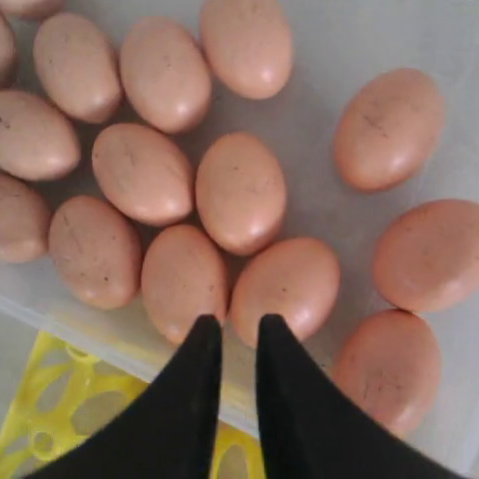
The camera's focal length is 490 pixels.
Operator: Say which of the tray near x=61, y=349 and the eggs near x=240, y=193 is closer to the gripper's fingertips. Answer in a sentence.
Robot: The eggs are closer.
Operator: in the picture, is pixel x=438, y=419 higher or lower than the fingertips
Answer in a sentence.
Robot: Pixel x=438, y=419 is lower in the picture.
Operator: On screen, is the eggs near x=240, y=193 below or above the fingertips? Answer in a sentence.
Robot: In the camera image, the eggs near x=240, y=193 is above the fingertips.
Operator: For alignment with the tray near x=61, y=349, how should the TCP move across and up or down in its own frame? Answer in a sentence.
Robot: It's 87 mm left and 71 mm down in the gripper's frame.
